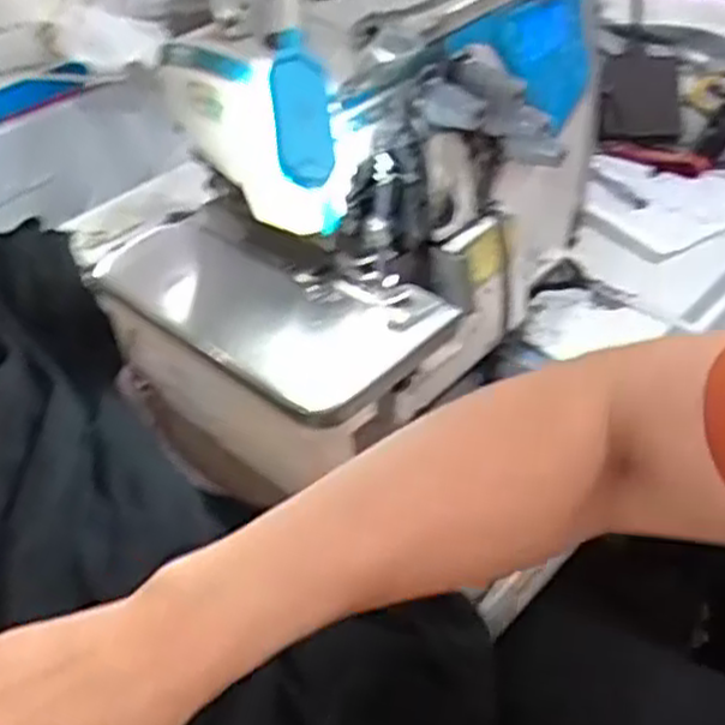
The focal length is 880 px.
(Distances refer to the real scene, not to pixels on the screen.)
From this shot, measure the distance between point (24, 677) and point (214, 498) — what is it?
204 mm

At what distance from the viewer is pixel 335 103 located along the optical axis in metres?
0.435

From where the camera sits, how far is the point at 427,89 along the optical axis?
0.485 m

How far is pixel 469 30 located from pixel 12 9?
0.861 meters

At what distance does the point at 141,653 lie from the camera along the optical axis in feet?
1.058

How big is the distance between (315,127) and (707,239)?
42.1cm

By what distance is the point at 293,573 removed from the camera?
1.102 ft

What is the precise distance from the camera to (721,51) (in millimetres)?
974

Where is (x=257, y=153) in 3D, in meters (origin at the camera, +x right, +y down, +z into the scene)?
(-0.056, -0.111, 0.464)

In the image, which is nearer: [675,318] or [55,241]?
[675,318]

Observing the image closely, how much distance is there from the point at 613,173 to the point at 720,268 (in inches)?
5.89

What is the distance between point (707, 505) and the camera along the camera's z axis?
1.199 feet

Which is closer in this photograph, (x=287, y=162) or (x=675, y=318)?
(x=287, y=162)

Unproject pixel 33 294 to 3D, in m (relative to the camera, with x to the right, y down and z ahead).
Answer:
(-0.246, -0.051, 0.650)

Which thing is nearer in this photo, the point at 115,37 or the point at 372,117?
the point at 372,117

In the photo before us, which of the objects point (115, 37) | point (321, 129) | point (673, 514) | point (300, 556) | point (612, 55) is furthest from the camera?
point (115, 37)

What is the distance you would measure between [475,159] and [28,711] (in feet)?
1.324

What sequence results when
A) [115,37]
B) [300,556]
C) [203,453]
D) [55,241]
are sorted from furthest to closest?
[115,37], [55,241], [203,453], [300,556]

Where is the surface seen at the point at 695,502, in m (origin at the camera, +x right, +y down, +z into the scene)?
(0.135, 0.057, 0.367)

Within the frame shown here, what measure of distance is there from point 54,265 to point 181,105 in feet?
0.907

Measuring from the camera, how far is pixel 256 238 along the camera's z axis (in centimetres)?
56.3

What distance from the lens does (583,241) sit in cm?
71.6

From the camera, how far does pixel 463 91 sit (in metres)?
0.489
